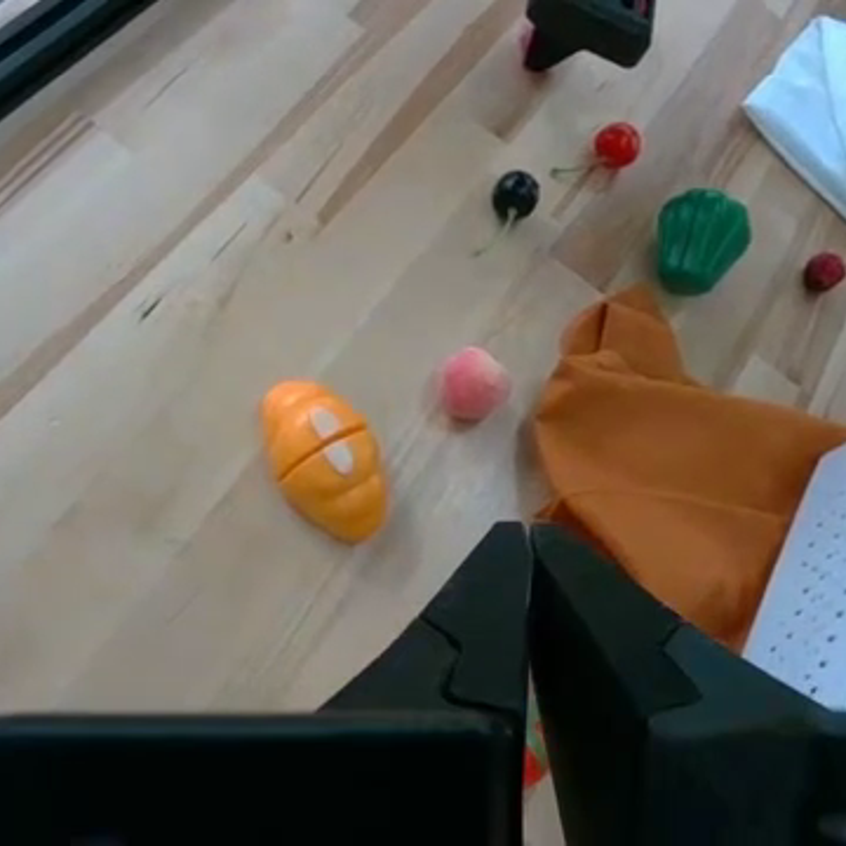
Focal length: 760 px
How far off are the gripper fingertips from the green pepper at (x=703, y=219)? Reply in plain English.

The green pepper at (x=703, y=219) lies roughly 334 mm from the fingertips.

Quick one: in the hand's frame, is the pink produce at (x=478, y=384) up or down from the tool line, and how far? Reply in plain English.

For the arm to point straight at the pink produce at (x=478, y=384), its up/down shift in the gripper's own frame is 42 mm down.

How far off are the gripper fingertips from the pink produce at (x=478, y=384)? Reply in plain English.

The pink produce at (x=478, y=384) lies roughly 235 mm from the fingertips.

